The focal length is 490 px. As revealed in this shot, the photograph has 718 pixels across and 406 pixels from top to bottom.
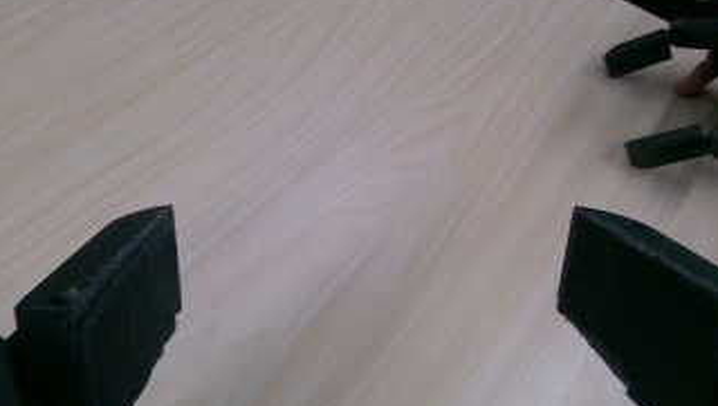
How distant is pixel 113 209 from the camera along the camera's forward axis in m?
0.260

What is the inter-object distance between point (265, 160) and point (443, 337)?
0.468 feet

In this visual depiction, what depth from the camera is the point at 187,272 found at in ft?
0.811

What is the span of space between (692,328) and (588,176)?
0.903ft

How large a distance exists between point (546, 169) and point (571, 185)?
0.018m

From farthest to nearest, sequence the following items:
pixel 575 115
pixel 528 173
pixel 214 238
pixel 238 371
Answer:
pixel 575 115 → pixel 528 173 → pixel 214 238 → pixel 238 371

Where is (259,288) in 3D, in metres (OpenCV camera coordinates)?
(-0.052, 0.044, 0.249)

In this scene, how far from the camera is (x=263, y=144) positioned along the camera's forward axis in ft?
0.976

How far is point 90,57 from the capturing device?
0.316 meters

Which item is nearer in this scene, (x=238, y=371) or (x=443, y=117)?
(x=238, y=371)

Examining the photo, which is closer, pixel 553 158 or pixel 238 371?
pixel 238 371

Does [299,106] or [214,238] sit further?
[299,106]

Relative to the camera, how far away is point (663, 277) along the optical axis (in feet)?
0.251

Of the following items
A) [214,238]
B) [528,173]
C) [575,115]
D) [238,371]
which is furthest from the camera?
[575,115]

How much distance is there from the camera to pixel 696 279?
7.2 cm

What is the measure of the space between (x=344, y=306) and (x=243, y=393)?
0.213 feet

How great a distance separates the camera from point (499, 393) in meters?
0.241

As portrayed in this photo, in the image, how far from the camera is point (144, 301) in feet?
0.264

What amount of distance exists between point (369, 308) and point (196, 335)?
0.087 metres

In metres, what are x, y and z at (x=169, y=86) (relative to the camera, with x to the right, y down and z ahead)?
(-0.125, -0.077, 0.312)

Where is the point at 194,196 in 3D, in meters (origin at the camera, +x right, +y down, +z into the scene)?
(-0.094, -0.004, 0.271)

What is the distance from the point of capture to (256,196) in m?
0.277
